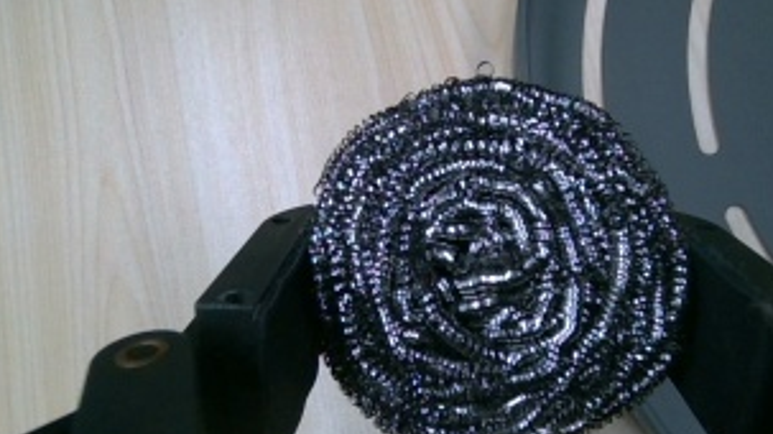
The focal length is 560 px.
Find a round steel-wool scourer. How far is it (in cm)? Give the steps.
Location: (501, 256)
Edge pixels: (328, 328), (667, 201)
Size in pixels = √((667 - 328)² + (328 - 201)²) = 362 px
Real size ≈ 5.2 cm
Depth = focal length · real size / size in pixels = 560 · 5.2 / 362 = 8.0 cm
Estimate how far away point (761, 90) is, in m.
0.206
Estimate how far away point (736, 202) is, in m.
0.201
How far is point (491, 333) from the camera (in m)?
0.076
